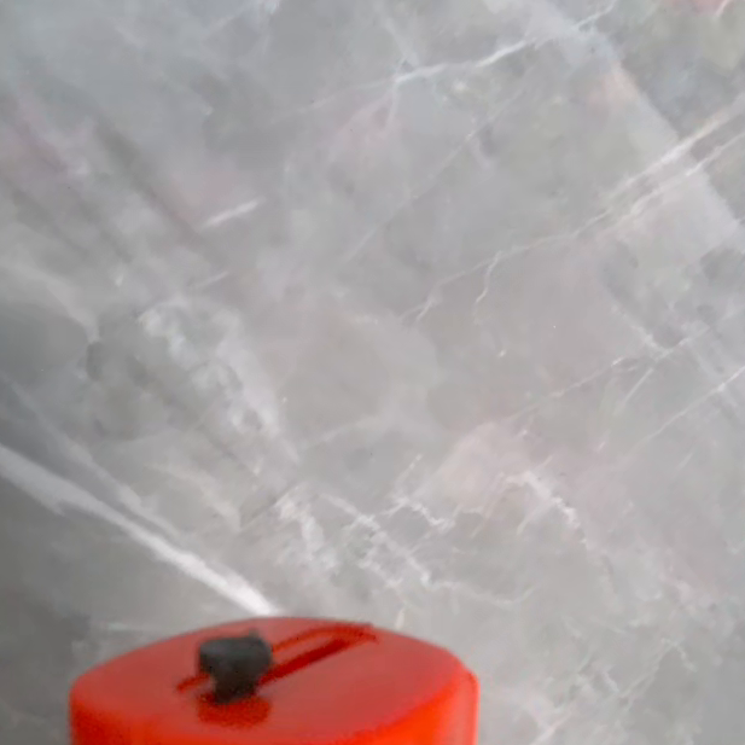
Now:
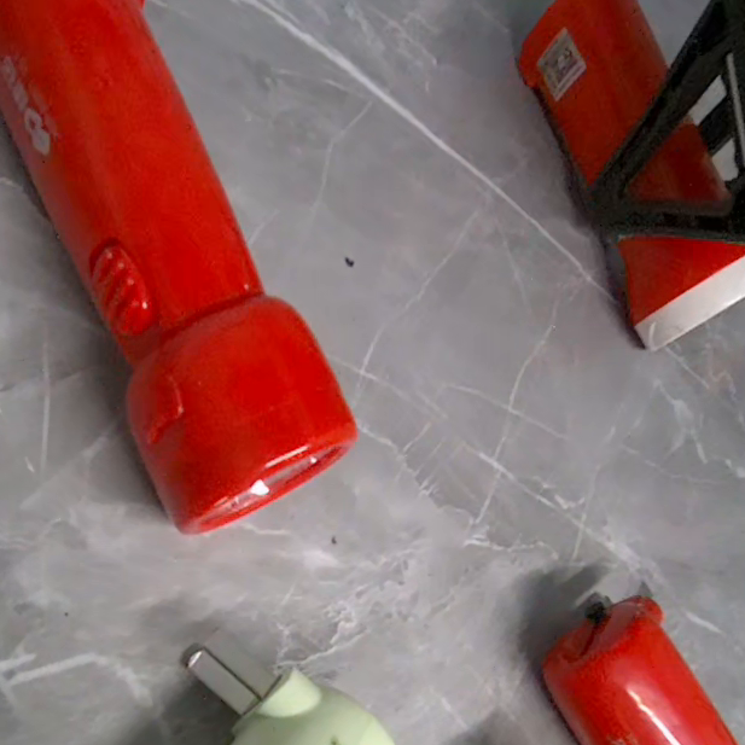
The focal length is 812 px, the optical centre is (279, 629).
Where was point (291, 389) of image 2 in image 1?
out of view
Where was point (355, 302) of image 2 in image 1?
out of view
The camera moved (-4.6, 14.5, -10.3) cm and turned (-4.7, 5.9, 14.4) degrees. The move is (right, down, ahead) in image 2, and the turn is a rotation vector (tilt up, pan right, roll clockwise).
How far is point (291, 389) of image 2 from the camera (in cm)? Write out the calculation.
Match in image 1: out of view, so can't triangulate
Estimated depth: about 16.4 cm
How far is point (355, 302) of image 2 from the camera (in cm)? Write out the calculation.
Match in image 1: out of view, so can't triangulate
Estimated depth: about 23.5 cm
